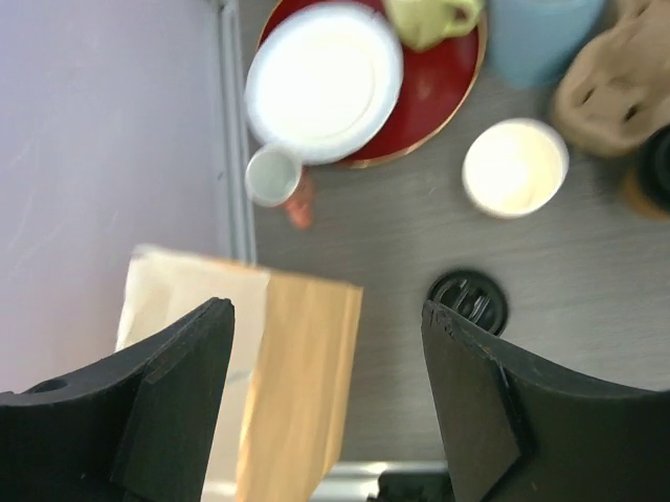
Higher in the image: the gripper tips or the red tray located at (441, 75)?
In the image, the red tray located at (441, 75) appears higher than the gripper tips.
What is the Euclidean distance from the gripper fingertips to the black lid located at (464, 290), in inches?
Something like 12.8 inches.
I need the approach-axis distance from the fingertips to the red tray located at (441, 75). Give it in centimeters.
40.7 centimeters along the approach axis.
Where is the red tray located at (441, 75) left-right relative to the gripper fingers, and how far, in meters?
Around 0.136 meters right.
